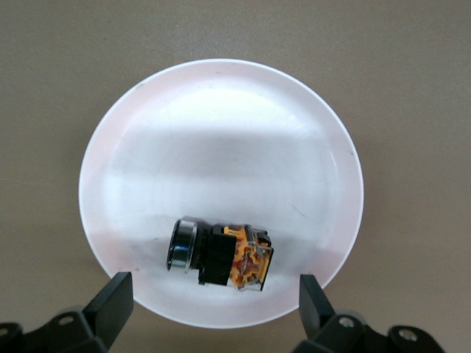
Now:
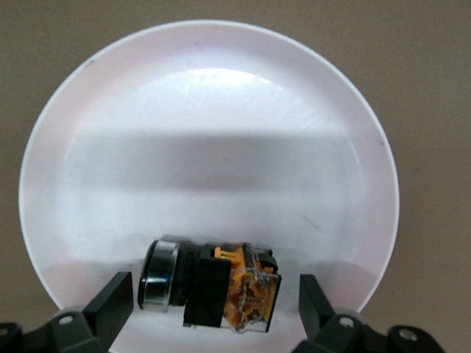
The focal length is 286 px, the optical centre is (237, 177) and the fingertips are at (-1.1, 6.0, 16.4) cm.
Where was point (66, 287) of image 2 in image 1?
[108, 254]
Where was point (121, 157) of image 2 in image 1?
[154, 154]
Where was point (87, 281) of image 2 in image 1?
[123, 250]
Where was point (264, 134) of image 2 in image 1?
[265, 141]
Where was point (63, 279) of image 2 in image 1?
[106, 247]
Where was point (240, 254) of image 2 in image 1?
[243, 232]
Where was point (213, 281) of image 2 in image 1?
[222, 250]
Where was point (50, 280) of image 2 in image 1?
[97, 247]
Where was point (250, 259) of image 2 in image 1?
[250, 236]
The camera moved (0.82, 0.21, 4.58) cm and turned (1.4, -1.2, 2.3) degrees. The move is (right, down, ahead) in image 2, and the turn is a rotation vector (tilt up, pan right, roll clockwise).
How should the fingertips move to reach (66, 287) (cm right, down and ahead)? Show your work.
Same point in image 1: (108, 254)
Lens distortion: small
Corrected for the turn = (108, 254) rotated by (-1.4, 1.2, -2.3) degrees = (118, 266)
Parallax in x = 118 − 66 = 52 px
Pixels from centre = 118 − 237 = -119 px
Depth = (focal length × move right − pixels from centre × move ahead) / parallax = (286 × 0.82 − (-119) × 4.58) / 52 = (234.52 − (-545.02)) / 52 = 779.54 / 52 = 15.0 cm
Right of the camera ≈ -9.1 cm
Down from the camera ≈ 5.9 cm
Offset = (right, down, depth) − fingertips = (-9.1, 5.9, 15.0) − (-1.1, 6.0, 16.4) = (-8.0, -0.1, -1.4) cm
Between the fingers? no
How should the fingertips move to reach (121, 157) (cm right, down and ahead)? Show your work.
Same point in image 1: (154, 154)
Lens distortion: small
Corrected for the turn = (154, 154) rotated by (-1.4, 1.2, -2.3) degrees = (160, 164)
Parallax in x = 160 − 121 = 39 px
Pixels from centre = 160 − 237 = -77 px
Depth = (focal length × move right − pixels from centre × move ahead) / parallax = (286 × 0.82 − (-77) × 4.58) / 39 = (234.52 − (-352.66)) / 39 = 587.18 / 39 = 15.1 cm
Right of the camera = (x − centre x) × depth / focal length = (121 − 237) × 15.1 / 286 = -6.1 cm
Down from the camera = (y − centre y) × depth / focal length = (157 − 177) × 15.1 / 286 = -1.1 cm
Offset = (right, down, depth) − fingertips = (-6.1, -1.1, 15.1) − (-1.1, 6.0, 16.4) = (-5.0, -7.1, -1.3) cm
Between the fingers? no
